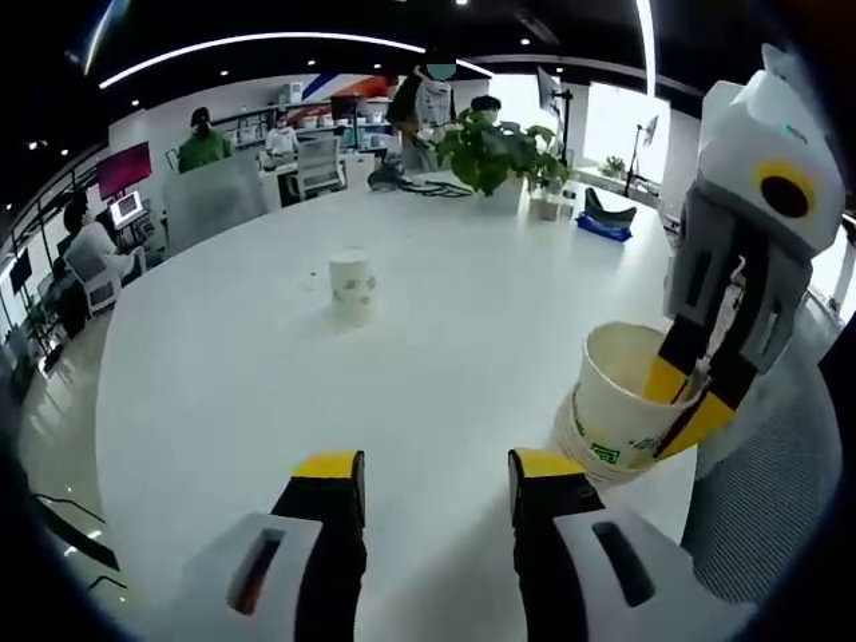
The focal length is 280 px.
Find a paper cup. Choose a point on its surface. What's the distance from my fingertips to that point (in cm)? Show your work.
Where the fingertips would meet: pixel (429, 427), depth ~ 12.4 cm
Paper cup: pixel (352, 280), depth ~ 32.0 cm
Forward = object depth - fingertip depth = 32.0 - 12.4 = 19.6 cm
Right of the fingertips ~ -9.4 cm
Down from the fingertips ~ -9.6 cm
Distance = sqrt(forward**2 + right**2 + down**2) = sqrt(19.6**2 + (-9.4)**2 + (-9.6)**2) = 23.8 cm
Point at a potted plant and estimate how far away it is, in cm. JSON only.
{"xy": [491, 157], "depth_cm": 64.0}
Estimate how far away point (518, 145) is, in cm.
61.5
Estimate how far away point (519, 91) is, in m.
4.179
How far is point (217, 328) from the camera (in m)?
0.339
